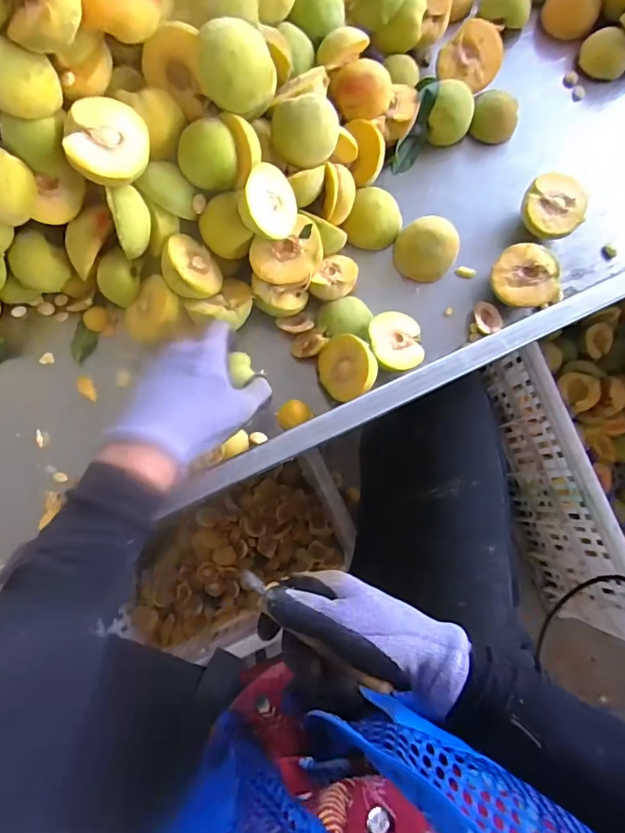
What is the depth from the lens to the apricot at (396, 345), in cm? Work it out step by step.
Edges: (396, 311), (396, 372)
Actual span across the view: about 5.8 cm
Apparent span = 372 - 311 = 61 px
Focal length: about 480 px
Depth = focal length * actual span / apparent span = 480 * 5.8 / 61 = 45.6 cm
